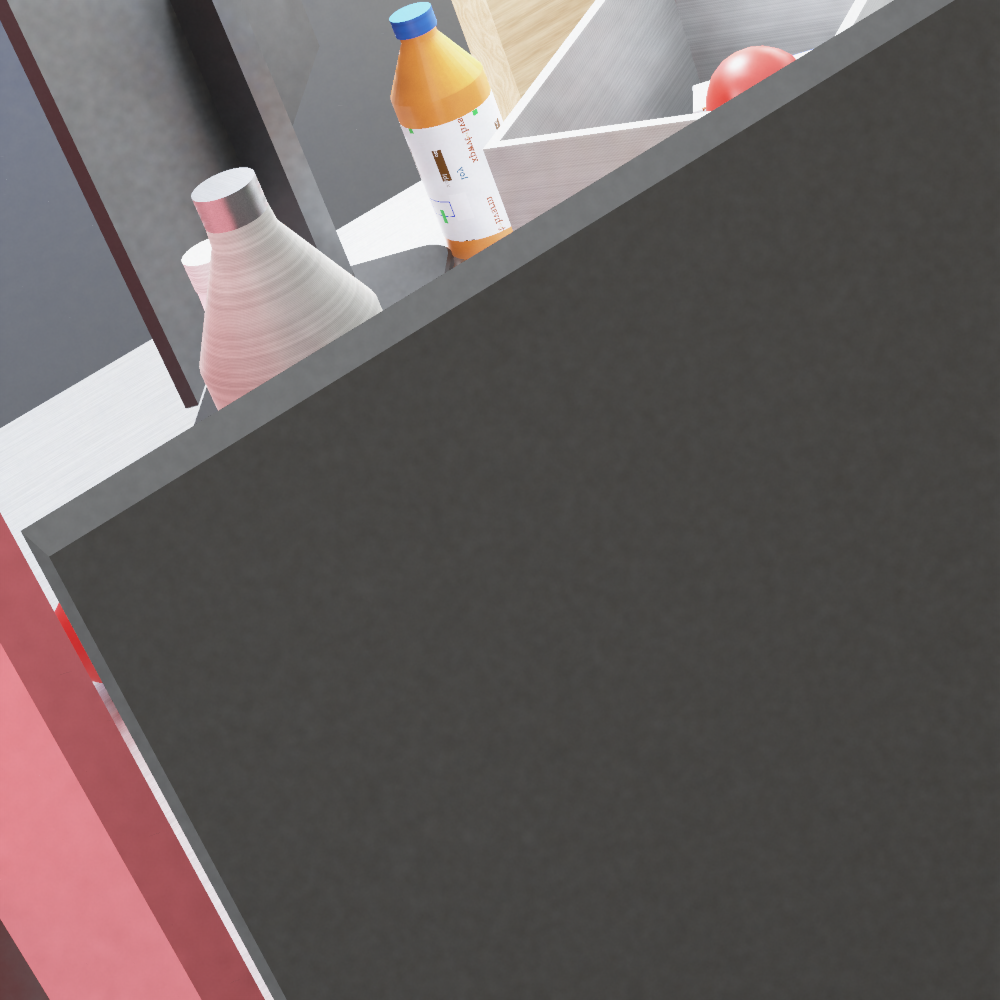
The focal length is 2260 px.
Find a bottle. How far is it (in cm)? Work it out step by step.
Position in the image: (448, 130)
Edges: (407, 143), (497, 109)
Size in pixels = √((497 − 407)² + (143 − 109)²) = 96 px
Physical size ≈ 6.6 cm
Depth = focal length × physical size ÷ size in pixels = 2260 × 6.6 ÷ 96 = 155.4 cm
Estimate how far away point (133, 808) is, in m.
0.776
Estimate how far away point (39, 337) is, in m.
3.462
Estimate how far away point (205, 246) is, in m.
1.160
